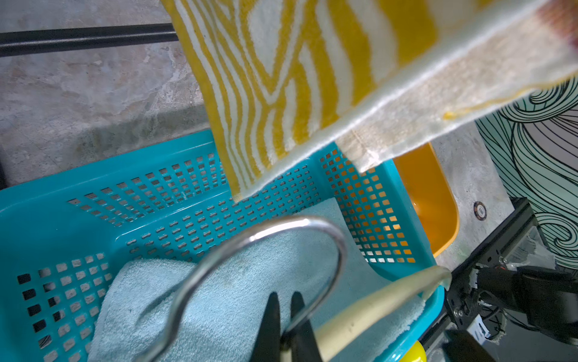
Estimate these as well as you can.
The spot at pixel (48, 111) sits 0.23 m from the camera.
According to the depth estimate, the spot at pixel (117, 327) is 0.19 m from the camera.
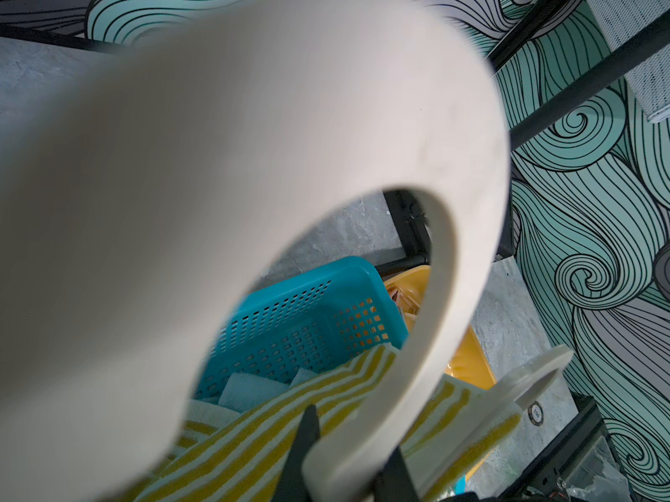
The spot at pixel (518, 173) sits 0.65 m from the camera.
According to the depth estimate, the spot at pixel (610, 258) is 0.54 m from the camera.
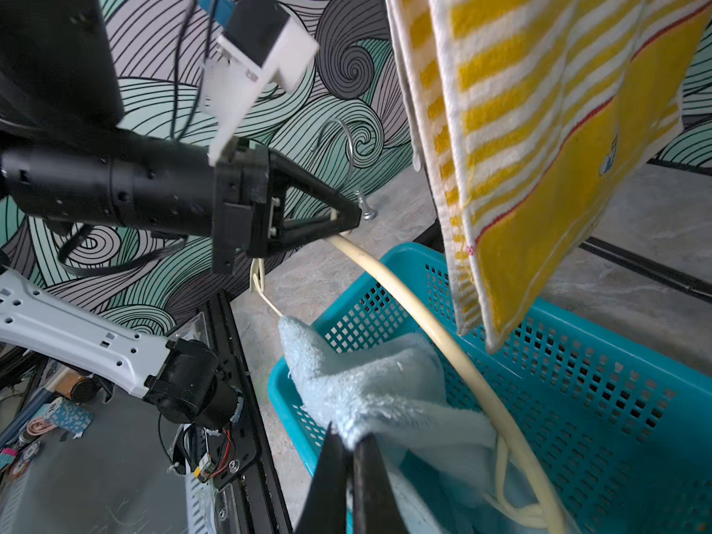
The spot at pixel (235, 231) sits 0.18 m from the camera.
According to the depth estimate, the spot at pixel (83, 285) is 0.56 m from the camera.
